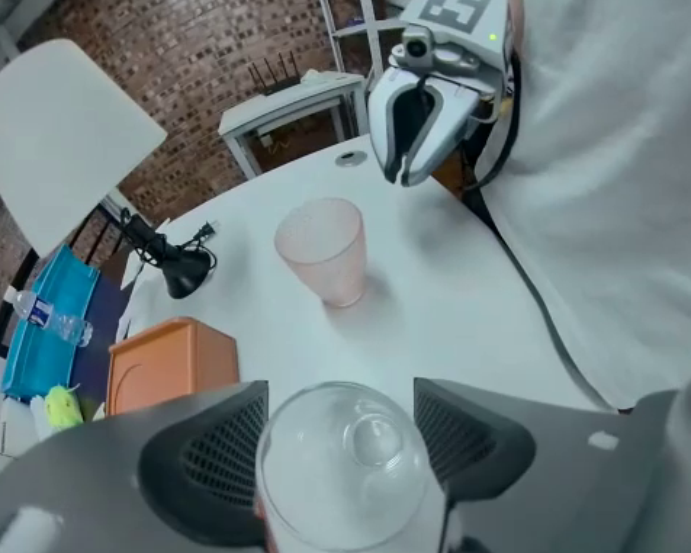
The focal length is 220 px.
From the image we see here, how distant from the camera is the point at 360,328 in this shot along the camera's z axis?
22.8 centimetres

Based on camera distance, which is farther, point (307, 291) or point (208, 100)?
point (208, 100)

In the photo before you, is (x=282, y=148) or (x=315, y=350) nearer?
(x=315, y=350)

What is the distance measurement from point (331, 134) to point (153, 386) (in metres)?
2.125

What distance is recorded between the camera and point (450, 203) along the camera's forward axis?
0.976 feet

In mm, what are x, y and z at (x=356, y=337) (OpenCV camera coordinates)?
(12, 64, 224)

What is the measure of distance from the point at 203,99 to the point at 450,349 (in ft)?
6.884

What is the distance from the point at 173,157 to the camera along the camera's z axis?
1412 millimetres

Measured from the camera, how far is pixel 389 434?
159 millimetres

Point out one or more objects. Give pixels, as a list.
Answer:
- glass [343,479]

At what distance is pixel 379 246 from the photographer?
281mm

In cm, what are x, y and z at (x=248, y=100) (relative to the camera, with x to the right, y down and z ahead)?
(-64.8, -119.6, 116.0)

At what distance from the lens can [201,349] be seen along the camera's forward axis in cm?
18.1

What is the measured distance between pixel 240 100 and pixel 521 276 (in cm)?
203.4

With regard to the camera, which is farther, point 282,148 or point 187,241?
point 282,148

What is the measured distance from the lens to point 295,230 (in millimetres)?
201

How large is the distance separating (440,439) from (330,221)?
0.186m

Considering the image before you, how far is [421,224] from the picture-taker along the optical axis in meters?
0.287
